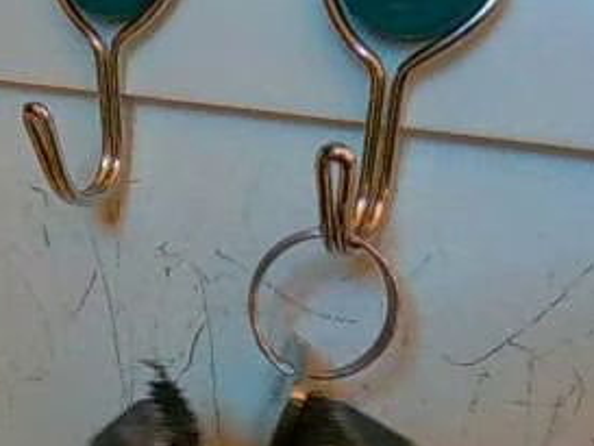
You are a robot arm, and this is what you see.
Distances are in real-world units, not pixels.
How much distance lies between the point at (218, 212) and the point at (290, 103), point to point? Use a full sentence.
The Euclidean distance from the point at (218, 212) to the point at (290, 103) measures 1.8 centimeters.
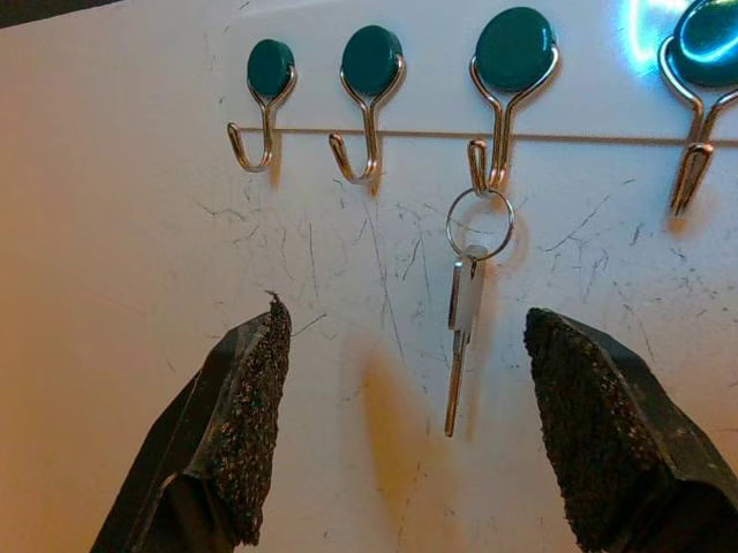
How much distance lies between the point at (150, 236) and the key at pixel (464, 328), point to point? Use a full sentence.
The Euclidean distance from the point at (150, 236) to the key at pixel (464, 328) measures 15.4 centimeters.
